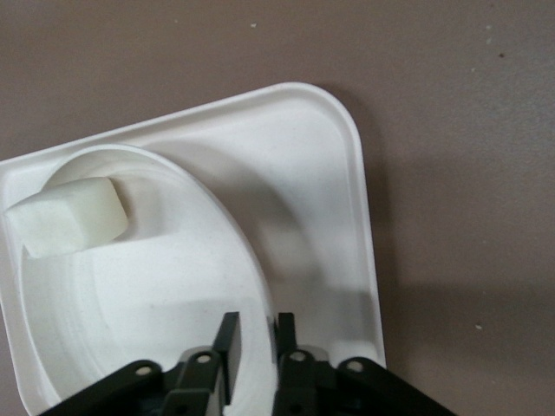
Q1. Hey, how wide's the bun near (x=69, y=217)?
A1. 3.9 cm

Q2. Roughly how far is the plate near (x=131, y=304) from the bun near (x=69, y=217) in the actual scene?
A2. 7.6 cm

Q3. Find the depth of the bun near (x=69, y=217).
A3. 17.9 cm

